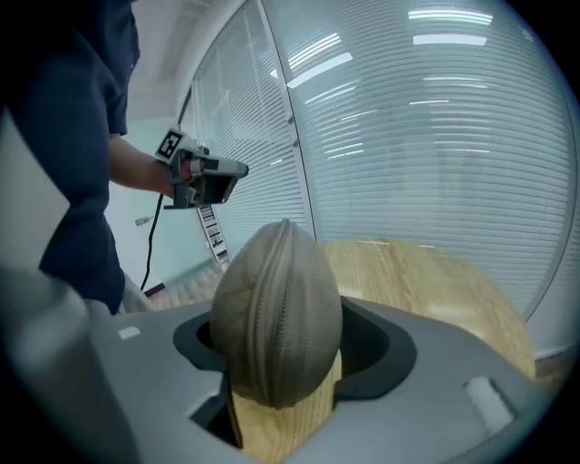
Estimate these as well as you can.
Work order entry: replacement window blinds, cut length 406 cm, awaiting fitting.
please estimate depth for the point at <276, 313>
(Unit: centimetres)
Answer:
The point at <276, 313> sits 6.8 centimetres from the camera.
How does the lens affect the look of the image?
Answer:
The wide fisheye lens bends straight lines and leaves the corners dark.
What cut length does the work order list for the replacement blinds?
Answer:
The work order lists a cut length of 406 cm.
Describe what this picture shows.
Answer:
A fisheye view shows a grey-brown, rounded object with a zipper-like seam held in a gripper above a wooden surface, with a person in dark blue holding a device on the left and glass panels with blinds behind.
